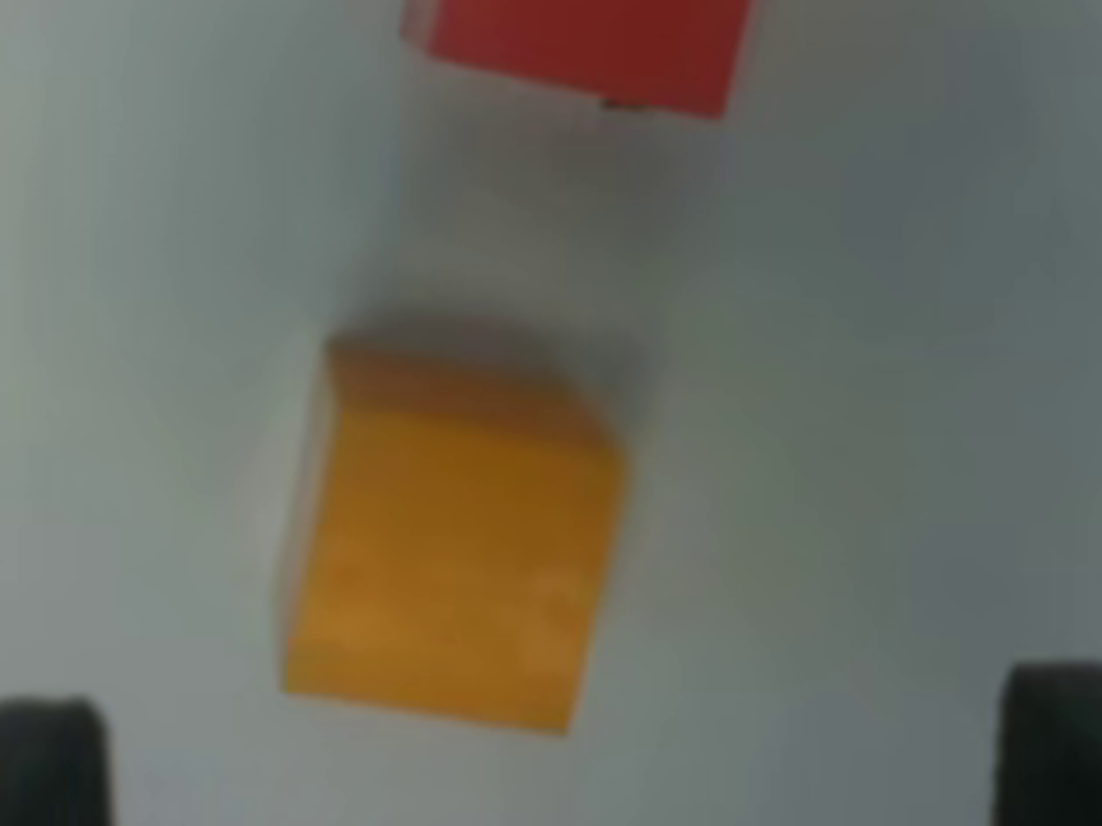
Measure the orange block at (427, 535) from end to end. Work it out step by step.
Real span: about 4.2 cm
Edges: (303, 515), (606, 566)
Span in the image = sqrt((606 - 303)^2 + (566 - 515)^2) = 307 px
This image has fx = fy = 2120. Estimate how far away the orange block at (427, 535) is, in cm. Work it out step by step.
Depth = focal length * real span / span in the image = 2120 * 4.2 / 307 = 29.0 cm
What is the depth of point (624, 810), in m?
0.336
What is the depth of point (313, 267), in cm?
32.0
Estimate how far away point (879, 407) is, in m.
0.334
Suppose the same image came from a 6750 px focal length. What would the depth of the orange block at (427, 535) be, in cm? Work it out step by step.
Depth = focal length * real span / span in the image = 6750 * 4.2 / 307 = 92.3 cm
